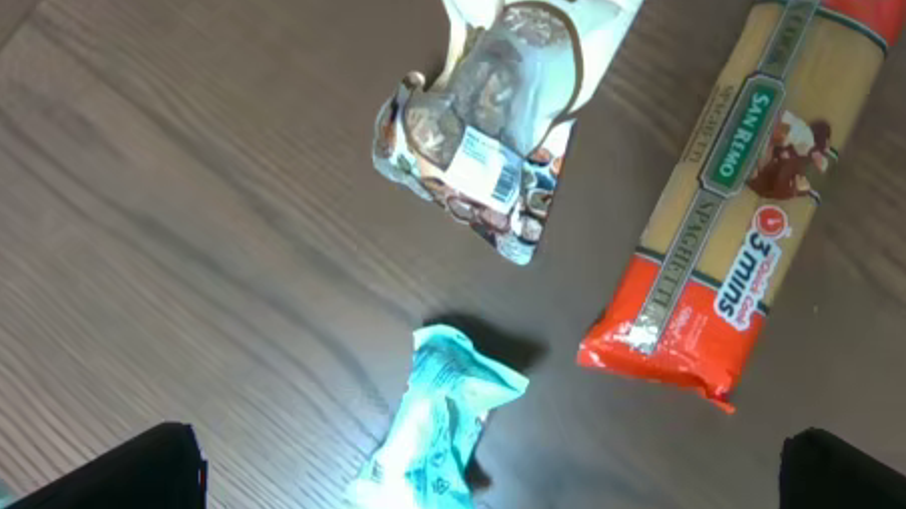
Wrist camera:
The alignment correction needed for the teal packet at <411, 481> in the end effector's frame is 4.5cm to the left and 22.3cm down.
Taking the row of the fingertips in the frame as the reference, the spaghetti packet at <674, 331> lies above it.
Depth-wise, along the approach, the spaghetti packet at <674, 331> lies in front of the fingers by 24.7cm.
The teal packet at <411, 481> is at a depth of 37.6cm.
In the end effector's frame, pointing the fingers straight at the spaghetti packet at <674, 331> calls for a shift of 10.8cm to the right and 14.8cm down.
